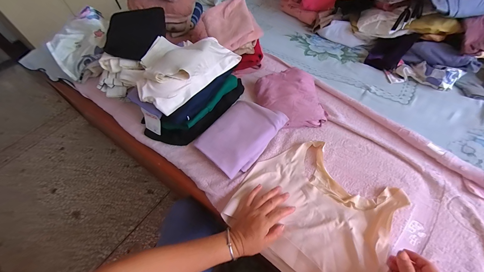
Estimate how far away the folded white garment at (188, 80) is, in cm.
59.8
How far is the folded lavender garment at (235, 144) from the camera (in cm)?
56.9
